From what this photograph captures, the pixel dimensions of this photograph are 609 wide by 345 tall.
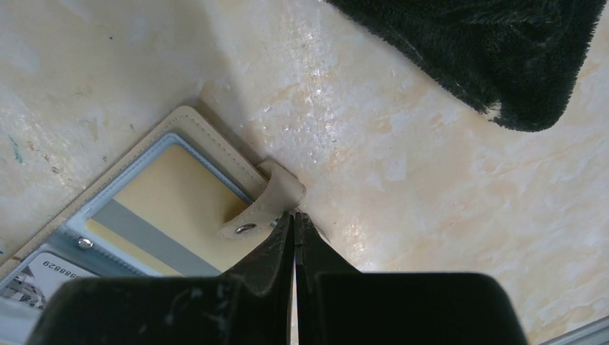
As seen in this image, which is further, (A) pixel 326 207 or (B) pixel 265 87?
(A) pixel 326 207

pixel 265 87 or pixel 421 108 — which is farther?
pixel 421 108

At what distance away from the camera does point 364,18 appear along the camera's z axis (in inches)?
4.57

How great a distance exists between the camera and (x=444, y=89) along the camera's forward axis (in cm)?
14.7

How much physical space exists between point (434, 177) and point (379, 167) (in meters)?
0.04

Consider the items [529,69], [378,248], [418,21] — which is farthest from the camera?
[378,248]

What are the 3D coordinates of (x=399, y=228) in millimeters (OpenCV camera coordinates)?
(56, 32, 182)

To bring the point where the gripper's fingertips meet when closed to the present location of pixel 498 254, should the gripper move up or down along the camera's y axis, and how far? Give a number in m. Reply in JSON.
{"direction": "down", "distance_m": 0.036}

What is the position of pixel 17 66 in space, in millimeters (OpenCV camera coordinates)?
(-99, -37, 106)

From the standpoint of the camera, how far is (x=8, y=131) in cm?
11.4

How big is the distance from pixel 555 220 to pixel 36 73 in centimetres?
29.6

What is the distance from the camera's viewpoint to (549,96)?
0.15 metres

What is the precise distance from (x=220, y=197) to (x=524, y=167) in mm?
174

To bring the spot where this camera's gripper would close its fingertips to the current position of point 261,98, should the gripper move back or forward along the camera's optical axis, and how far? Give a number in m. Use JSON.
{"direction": "back", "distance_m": 0.019}

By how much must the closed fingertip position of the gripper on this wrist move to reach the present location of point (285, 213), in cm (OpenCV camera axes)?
(-0.5, -0.3, -0.8)

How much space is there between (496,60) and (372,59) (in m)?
0.05

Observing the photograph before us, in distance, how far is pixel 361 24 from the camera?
125 millimetres

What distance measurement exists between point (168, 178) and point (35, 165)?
1.99 inches

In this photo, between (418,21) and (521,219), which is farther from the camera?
(521,219)

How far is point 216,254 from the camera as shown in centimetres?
15.1

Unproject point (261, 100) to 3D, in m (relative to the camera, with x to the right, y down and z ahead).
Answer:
(-0.018, -0.031, 0.130)

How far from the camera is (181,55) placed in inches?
4.55

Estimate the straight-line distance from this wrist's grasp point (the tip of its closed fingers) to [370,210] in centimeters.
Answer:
4.6

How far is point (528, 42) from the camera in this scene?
0.13 meters

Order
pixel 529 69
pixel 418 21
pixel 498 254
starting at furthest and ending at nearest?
1. pixel 498 254
2. pixel 529 69
3. pixel 418 21

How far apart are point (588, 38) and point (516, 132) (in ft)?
0.17

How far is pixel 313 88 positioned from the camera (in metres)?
0.13
